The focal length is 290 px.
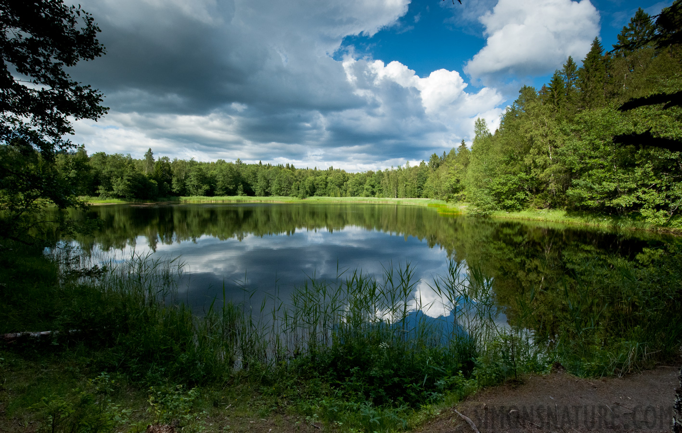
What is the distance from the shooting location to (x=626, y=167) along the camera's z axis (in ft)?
73.3

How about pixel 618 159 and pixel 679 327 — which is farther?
pixel 618 159

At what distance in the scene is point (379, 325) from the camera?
6.27 metres

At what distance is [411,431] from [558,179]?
3481cm

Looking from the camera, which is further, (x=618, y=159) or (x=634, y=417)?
(x=618, y=159)

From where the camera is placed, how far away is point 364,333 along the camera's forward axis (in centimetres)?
614

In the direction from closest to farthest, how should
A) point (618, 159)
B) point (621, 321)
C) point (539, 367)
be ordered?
1. point (539, 367)
2. point (621, 321)
3. point (618, 159)

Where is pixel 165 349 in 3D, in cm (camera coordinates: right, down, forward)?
(-315, 239, 517)

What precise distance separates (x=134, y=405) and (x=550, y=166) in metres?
36.8

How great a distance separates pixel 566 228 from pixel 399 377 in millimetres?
25795

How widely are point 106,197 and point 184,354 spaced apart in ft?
233

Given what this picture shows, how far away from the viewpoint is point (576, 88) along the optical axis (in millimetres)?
34375

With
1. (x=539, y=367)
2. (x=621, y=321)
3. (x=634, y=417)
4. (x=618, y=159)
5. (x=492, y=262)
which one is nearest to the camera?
(x=634, y=417)

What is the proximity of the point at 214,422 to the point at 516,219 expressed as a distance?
35950mm

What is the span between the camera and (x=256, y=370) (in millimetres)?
4945

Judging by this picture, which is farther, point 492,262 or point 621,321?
point 492,262

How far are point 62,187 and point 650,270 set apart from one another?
53.5 ft

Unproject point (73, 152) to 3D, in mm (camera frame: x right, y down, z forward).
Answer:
(-7683, -1831, 8250)

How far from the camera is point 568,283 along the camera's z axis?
9914 millimetres

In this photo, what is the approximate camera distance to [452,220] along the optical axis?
3334 centimetres

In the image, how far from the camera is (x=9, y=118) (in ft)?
22.6

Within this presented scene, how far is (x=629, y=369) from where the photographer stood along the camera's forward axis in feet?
13.4

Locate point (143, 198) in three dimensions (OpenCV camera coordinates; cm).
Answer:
(-4434, -395, 6456)
